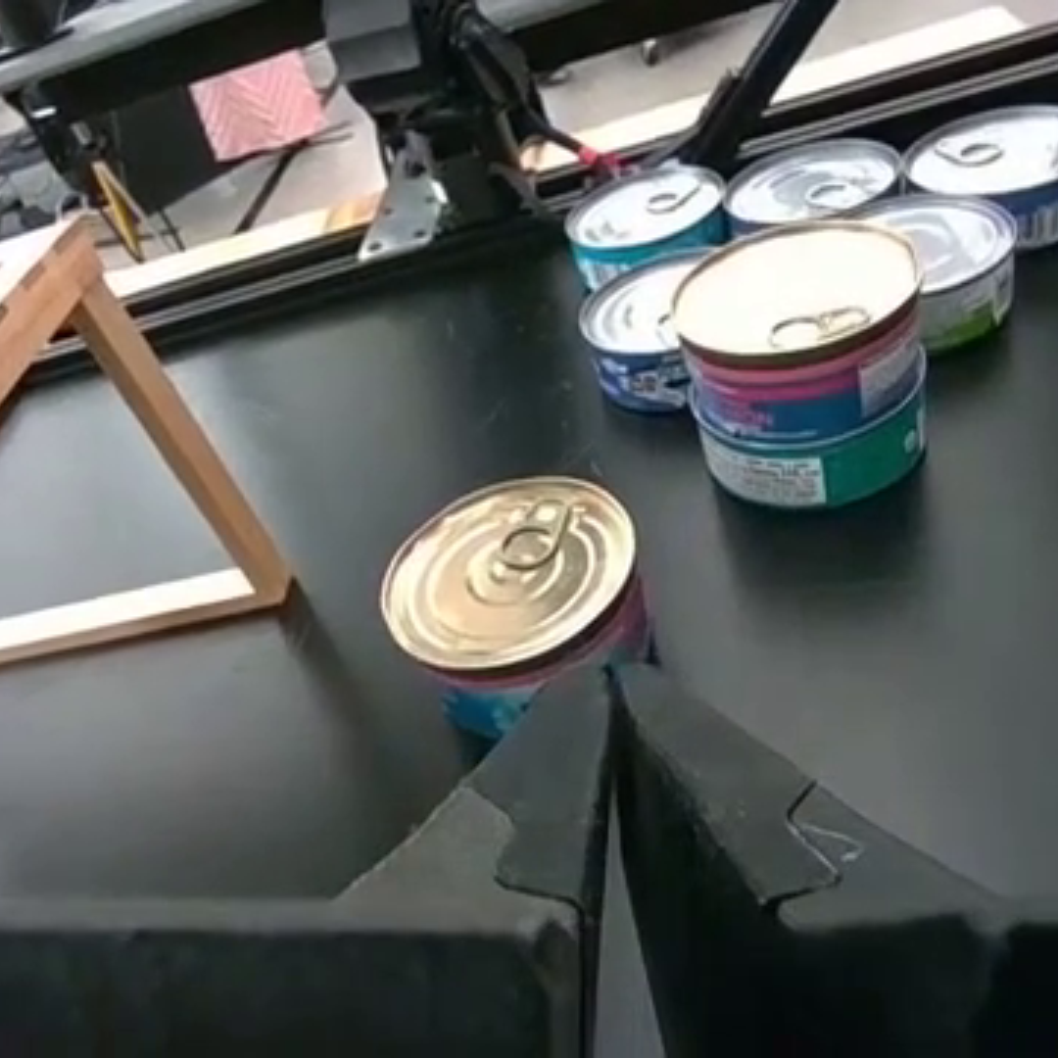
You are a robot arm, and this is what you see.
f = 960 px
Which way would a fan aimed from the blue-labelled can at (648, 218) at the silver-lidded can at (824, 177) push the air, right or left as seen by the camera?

right

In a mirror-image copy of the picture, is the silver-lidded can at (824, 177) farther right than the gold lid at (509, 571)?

no

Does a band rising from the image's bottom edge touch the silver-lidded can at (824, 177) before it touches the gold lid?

no

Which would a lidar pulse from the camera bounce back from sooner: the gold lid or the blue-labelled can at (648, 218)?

the gold lid

